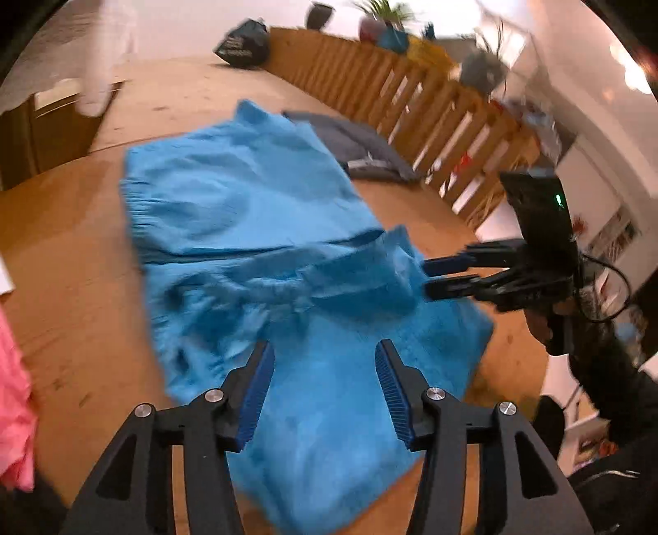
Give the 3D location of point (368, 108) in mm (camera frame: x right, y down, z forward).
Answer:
(119, -494, 610)

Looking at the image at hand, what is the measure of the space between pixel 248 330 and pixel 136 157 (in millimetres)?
265

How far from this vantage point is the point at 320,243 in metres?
0.24

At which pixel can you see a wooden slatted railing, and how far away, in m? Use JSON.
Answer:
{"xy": [415, 110], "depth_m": 0.499}

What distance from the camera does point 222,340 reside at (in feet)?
0.55

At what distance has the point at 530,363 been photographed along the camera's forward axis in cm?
31.1

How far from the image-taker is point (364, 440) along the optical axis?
0.16m

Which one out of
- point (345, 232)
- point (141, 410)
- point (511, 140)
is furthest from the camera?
point (511, 140)

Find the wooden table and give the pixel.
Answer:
(74, 255)

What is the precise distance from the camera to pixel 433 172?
0.54m

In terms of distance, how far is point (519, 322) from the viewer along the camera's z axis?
1.180 feet

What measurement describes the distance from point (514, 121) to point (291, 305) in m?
0.56

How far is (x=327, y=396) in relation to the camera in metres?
0.17

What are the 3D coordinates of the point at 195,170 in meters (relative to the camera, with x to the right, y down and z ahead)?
(-0.151, -0.123, 0.243)

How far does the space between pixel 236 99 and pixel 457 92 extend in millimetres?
528

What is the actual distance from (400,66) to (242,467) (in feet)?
2.63

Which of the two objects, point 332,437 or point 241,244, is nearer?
point 332,437

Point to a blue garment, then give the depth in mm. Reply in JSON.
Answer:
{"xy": [263, 214], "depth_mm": 244}

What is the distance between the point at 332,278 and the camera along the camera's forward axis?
0.21m

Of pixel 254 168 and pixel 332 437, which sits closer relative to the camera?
pixel 332 437
